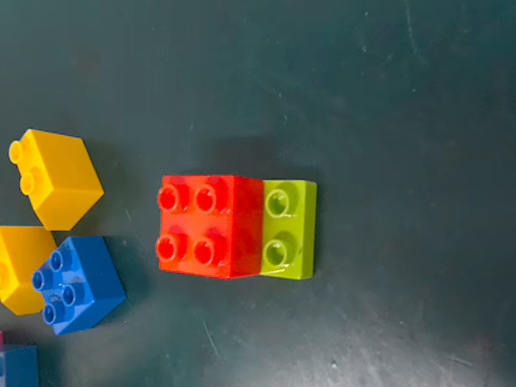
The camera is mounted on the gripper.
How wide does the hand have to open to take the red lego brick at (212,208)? Looks like 0.038 m.
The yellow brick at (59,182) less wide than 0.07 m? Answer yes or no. Yes.
